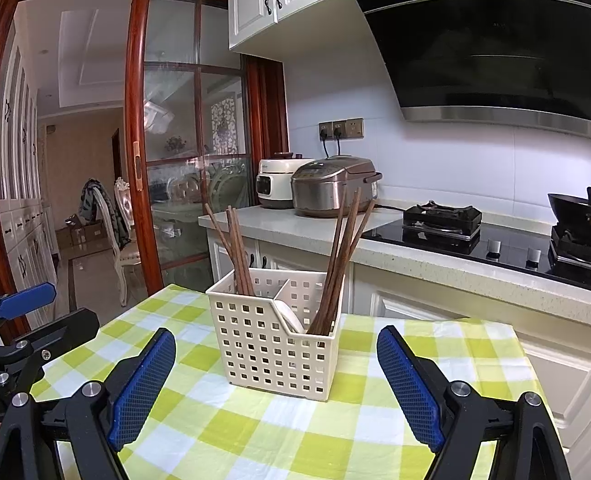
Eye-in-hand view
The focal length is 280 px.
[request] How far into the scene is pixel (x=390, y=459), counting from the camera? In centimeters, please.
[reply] It's roughly 21.7 centimeters from the lens.
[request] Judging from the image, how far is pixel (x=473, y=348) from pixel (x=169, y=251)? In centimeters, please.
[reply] roughly 128.4 centimeters
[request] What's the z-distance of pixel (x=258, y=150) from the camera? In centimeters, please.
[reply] 151.8 centimeters from the camera.
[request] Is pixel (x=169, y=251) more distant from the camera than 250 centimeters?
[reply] no
